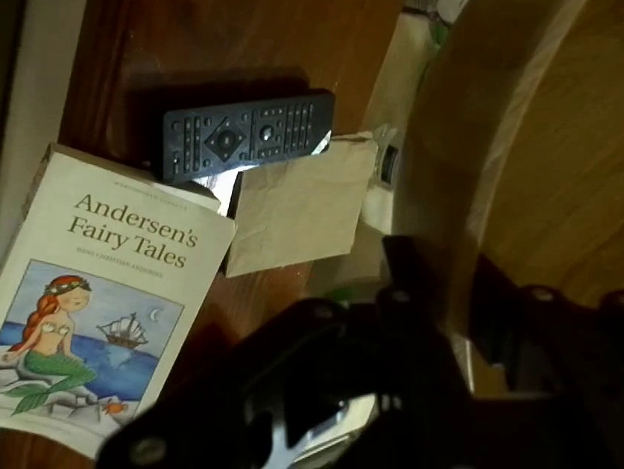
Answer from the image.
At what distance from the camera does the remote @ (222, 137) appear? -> 402 millimeters.
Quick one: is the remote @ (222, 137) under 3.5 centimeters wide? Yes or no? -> No.
